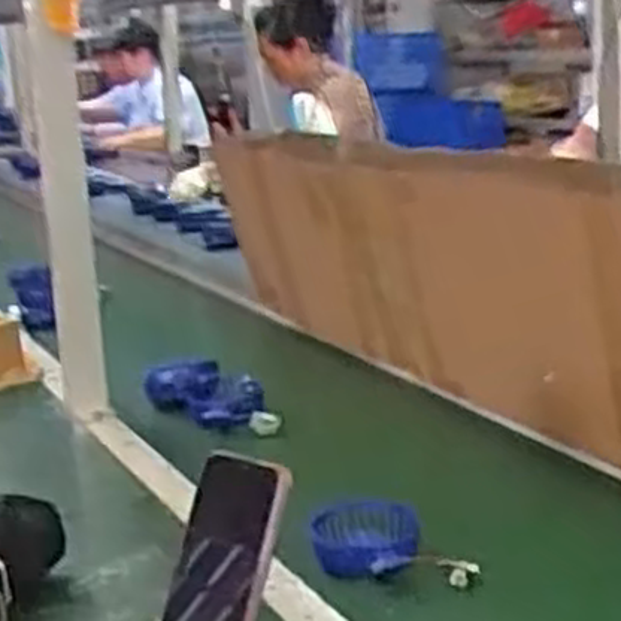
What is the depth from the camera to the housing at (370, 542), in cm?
94.8
